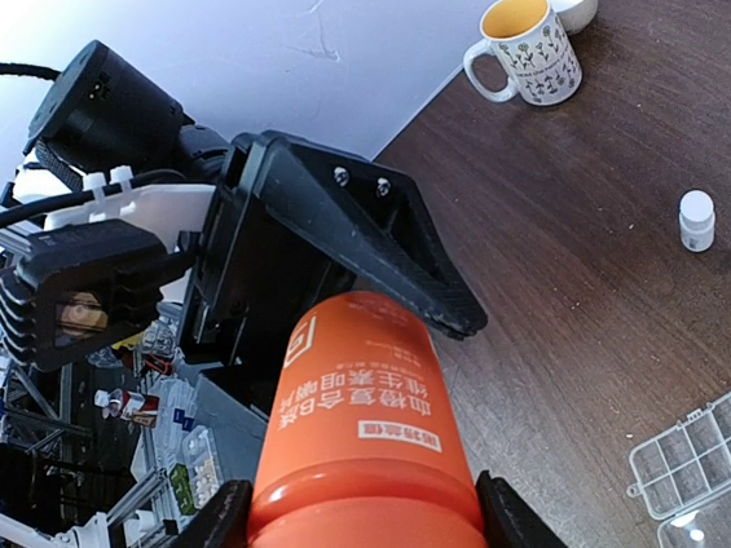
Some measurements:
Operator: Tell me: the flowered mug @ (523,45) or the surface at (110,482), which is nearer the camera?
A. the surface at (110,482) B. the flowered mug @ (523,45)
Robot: B
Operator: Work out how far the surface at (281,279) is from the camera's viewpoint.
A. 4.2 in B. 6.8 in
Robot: B
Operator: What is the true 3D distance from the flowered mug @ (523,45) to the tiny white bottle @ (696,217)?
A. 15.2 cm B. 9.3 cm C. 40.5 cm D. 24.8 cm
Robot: D
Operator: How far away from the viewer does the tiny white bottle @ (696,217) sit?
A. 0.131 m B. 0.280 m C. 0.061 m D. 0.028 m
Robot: B
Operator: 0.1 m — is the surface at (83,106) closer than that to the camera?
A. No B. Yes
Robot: A
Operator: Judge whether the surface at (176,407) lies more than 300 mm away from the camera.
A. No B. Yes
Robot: B
